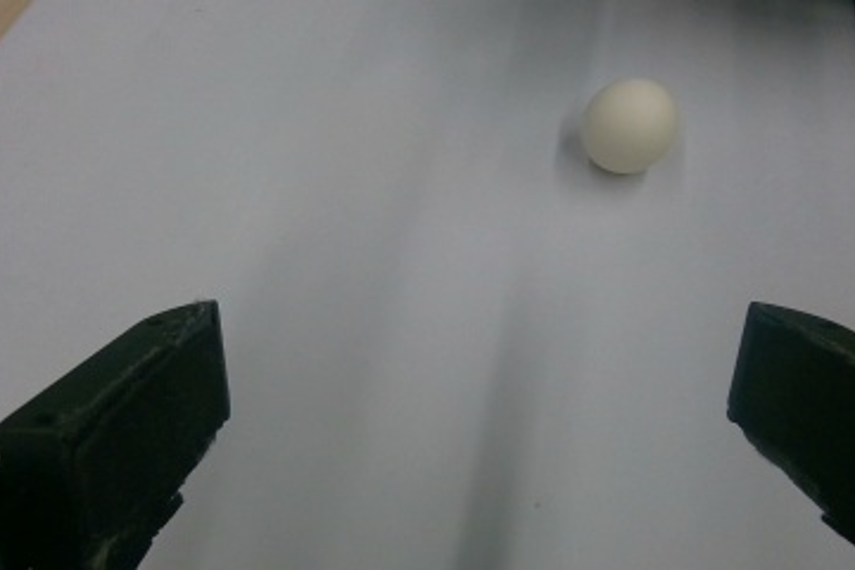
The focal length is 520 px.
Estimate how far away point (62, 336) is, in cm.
23.2
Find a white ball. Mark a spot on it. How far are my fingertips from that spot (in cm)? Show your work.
Where the fingertips would meet: pixel (476, 319), depth ≈ 11.4 cm
White ball: pixel (630, 122), depth ≈ 21.2 cm
Ahead = object depth − fingertip depth = 21.2 − 11.4 = 9.8 cm
Right of the fingertips ≈ 7.2 cm
Down from the fingertips ≈ -7.5 cm
Straight-line distance = √(ahead² + right² + down²) = √(9.8² + 7.2² + (-7.5)²) = 14.3 cm
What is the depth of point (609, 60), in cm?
27.2
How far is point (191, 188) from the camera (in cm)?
26.3
